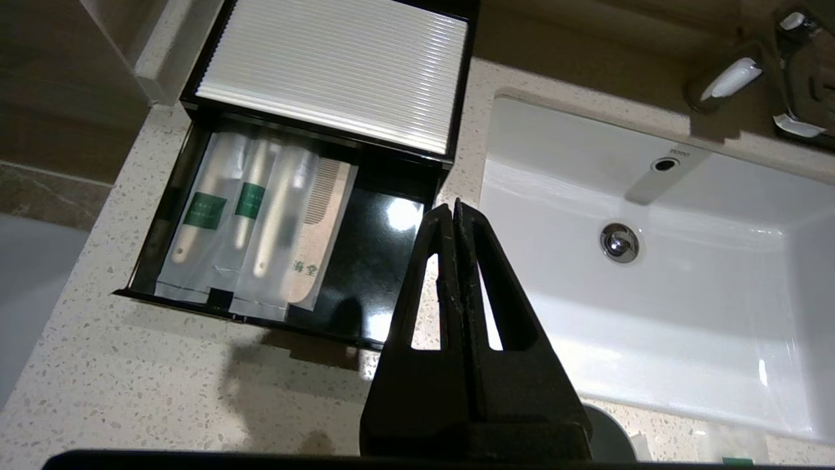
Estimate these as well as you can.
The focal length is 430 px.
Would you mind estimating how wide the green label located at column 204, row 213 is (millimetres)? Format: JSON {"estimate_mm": 26}
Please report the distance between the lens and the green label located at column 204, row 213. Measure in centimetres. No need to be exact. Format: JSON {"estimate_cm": 34}
